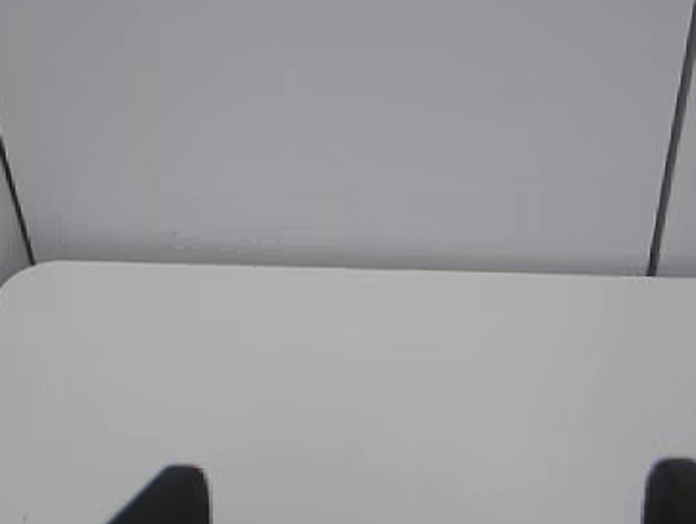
Q: Is point (252, 173) nearer than 300 mm to the camera or not?
A: No
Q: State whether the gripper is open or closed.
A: Open
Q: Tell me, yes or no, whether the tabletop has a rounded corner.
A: Yes
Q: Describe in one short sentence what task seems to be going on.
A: No clear task is visible; the gripper is just over an empty pale surface.
